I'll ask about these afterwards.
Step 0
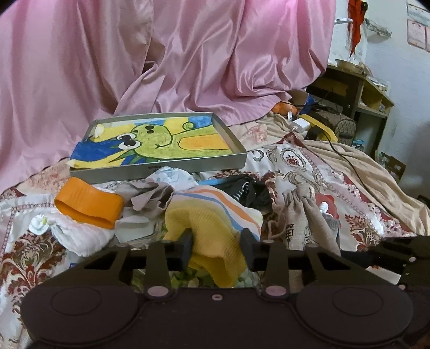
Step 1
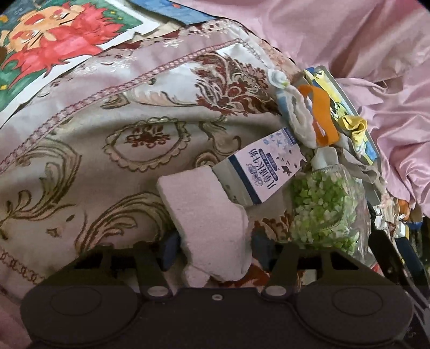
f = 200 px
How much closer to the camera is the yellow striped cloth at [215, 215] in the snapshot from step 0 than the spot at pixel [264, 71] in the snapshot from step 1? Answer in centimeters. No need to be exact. 17
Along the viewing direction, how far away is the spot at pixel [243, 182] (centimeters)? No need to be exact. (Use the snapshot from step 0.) 34
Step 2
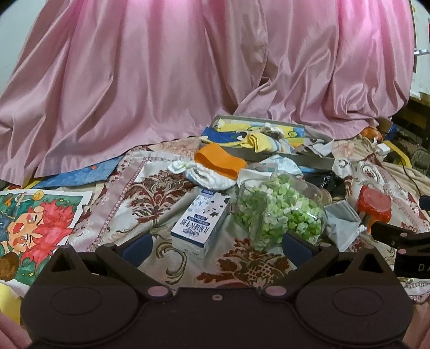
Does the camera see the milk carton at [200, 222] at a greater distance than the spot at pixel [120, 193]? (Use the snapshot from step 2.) No.
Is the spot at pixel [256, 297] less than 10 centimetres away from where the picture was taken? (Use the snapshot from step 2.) Yes.
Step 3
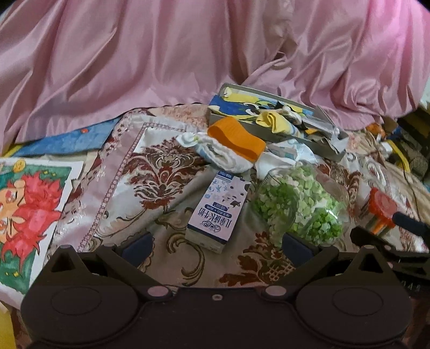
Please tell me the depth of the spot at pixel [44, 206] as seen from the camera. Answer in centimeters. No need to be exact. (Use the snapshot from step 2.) 31
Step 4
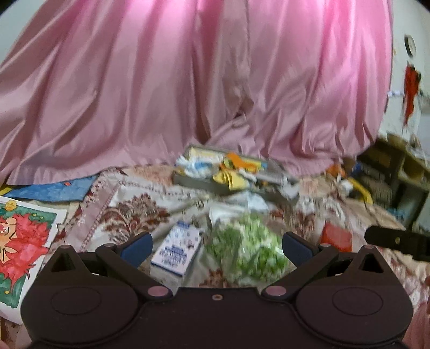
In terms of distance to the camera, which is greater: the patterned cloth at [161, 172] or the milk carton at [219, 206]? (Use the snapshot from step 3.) patterned cloth
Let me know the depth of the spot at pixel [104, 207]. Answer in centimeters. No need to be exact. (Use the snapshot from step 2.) 33
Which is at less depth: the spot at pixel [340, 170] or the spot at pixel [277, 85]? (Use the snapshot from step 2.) spot at pixel [340, 170]
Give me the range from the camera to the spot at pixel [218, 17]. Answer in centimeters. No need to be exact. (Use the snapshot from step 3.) 48
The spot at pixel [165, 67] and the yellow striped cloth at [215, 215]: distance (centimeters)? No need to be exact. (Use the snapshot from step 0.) 58
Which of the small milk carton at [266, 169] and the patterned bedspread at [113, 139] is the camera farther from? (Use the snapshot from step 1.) small milk carton
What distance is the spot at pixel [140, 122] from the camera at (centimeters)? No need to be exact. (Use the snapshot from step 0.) 53
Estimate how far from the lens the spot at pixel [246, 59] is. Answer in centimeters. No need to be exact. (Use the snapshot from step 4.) 62
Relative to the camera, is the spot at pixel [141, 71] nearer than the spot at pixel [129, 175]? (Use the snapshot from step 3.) No.
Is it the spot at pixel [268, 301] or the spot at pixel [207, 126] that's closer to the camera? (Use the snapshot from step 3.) spot at pixel [268, 301]
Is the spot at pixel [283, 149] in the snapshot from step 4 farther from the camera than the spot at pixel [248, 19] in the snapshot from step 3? Yes.
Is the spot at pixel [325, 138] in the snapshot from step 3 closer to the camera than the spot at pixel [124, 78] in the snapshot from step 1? No.
